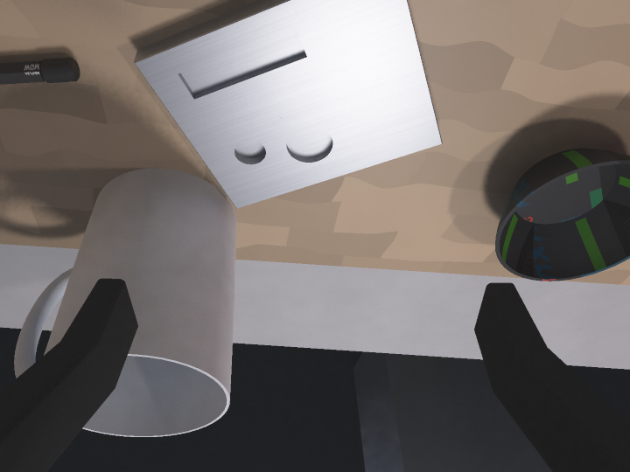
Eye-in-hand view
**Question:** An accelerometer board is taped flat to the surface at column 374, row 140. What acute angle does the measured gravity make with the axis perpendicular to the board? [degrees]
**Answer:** 0

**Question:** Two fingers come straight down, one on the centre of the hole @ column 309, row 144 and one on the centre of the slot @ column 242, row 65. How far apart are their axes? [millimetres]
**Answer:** 54

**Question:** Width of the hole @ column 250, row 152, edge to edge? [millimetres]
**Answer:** 16

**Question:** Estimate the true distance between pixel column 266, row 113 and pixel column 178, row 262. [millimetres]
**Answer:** 82

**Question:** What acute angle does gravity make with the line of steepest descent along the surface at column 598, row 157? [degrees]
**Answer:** 26

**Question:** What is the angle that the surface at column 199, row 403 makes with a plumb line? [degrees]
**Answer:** 0

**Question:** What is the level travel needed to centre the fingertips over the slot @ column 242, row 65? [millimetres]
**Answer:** 22

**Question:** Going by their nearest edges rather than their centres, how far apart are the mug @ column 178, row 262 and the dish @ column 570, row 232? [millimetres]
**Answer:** 147

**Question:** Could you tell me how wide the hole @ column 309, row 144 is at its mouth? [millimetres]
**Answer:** 24

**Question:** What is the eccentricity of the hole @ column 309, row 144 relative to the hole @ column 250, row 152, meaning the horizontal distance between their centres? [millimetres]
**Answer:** 31

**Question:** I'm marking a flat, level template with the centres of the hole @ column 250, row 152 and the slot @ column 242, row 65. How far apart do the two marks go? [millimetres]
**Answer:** 49

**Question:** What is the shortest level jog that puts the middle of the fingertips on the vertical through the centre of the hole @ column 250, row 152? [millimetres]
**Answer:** 56

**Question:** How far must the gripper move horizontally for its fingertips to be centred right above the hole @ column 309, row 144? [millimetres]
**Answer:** 48

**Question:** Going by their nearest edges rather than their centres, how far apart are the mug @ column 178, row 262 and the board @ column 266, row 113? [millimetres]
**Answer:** 6

